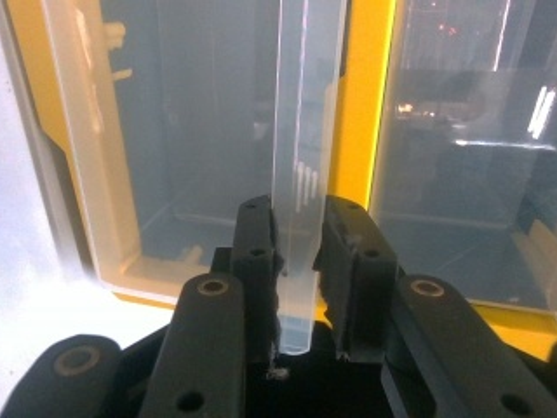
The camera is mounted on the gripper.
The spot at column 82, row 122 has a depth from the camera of 13 centimeters.
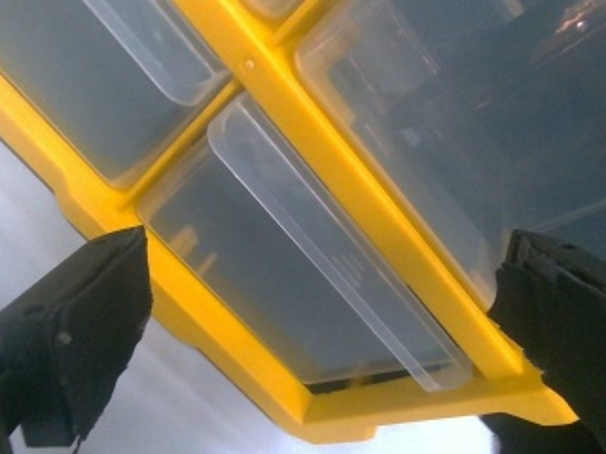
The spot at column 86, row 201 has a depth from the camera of 15 centimeters.
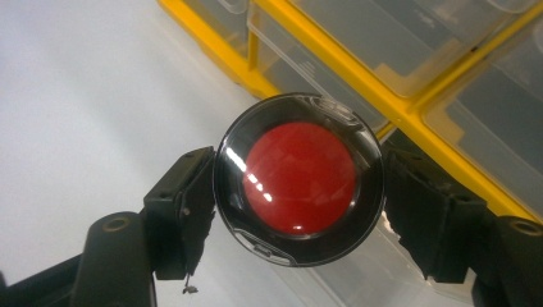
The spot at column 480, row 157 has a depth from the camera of 14 centimeters.
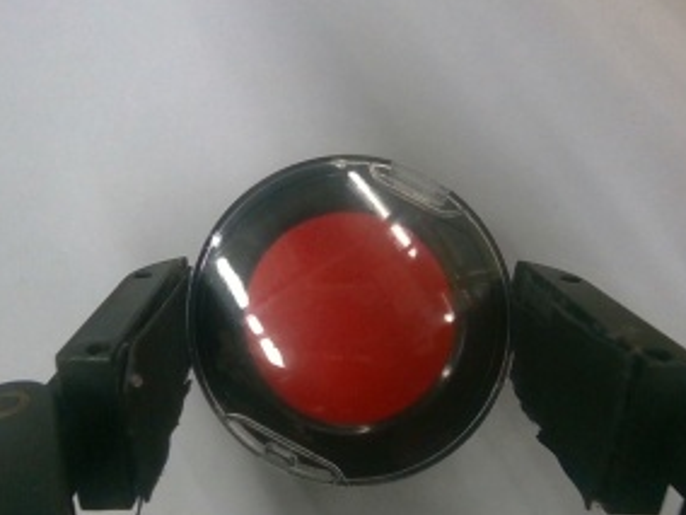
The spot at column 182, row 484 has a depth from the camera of 13 centimeters.
